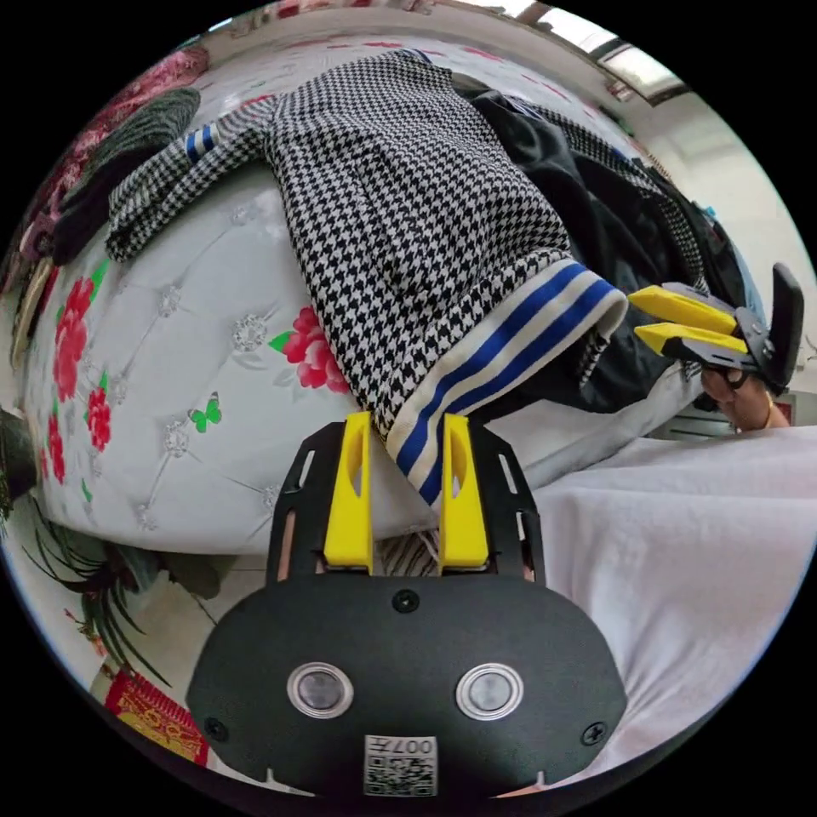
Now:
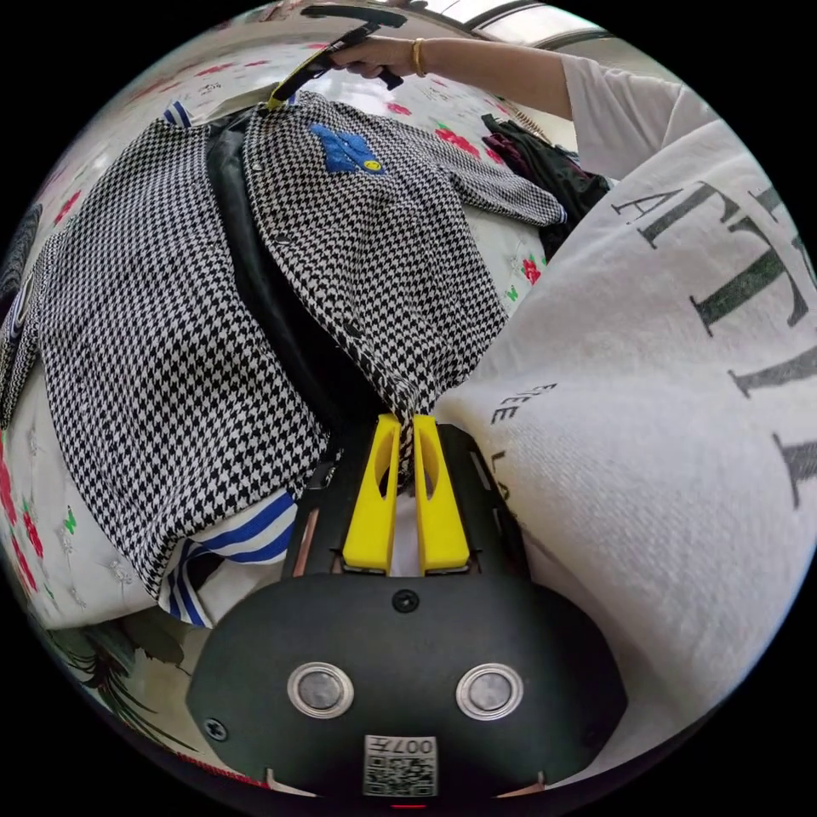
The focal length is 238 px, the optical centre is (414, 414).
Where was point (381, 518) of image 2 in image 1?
moved
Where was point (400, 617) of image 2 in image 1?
on the gripper
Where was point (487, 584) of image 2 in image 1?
on the gripper
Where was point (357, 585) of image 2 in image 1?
on the gripper
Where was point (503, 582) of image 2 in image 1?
on the gripper
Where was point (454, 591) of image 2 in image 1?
on the gripper
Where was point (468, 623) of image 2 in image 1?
on the gripper
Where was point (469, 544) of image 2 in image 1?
on the gripper
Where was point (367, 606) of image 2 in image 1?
on the gripper
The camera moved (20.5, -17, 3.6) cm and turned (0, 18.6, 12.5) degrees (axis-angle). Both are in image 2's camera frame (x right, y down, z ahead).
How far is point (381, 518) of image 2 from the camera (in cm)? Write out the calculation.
Same point in image 1: it moved, so can't triangulate
Depth by eye ≈ 7.2 cm
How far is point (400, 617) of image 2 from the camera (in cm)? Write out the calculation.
Same point in image 1: it moves with the camera, so can't triangulate
Depth by eye ≈ 4.3 cm
